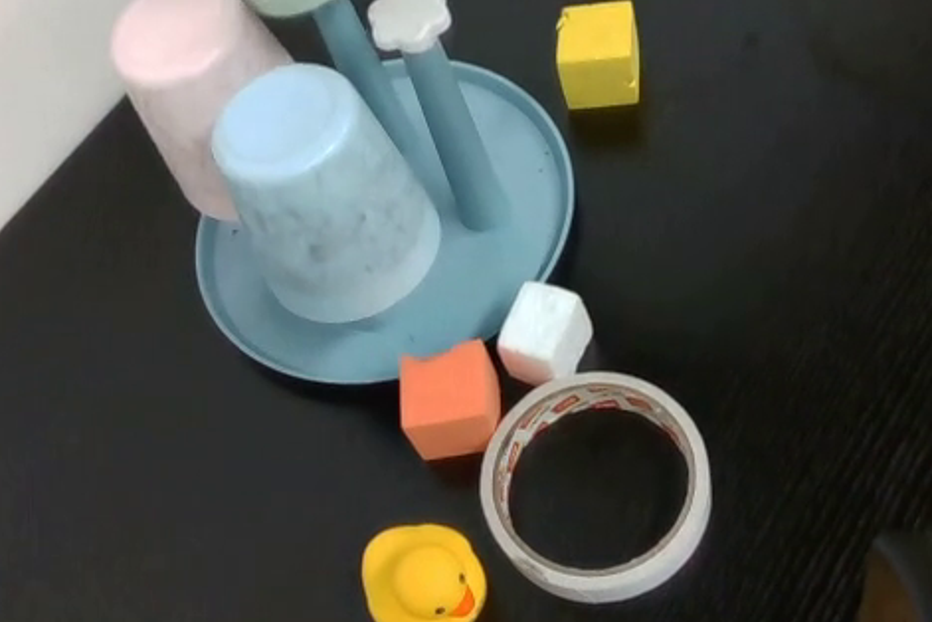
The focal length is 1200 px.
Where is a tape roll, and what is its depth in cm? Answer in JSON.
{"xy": [560, 399], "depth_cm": 51.4}
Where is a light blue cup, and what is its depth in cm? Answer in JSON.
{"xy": [341, 222], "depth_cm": 45.1}
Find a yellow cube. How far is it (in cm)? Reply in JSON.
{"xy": [596, 58], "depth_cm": 58.6}
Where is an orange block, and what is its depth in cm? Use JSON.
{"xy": [450, 395], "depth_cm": 50.3}
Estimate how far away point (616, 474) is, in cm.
50.3
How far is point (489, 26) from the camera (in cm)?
65.0
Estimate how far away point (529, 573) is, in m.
0.475
